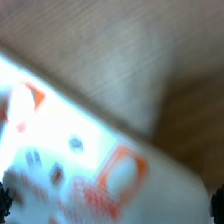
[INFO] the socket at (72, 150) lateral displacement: left 0.019m
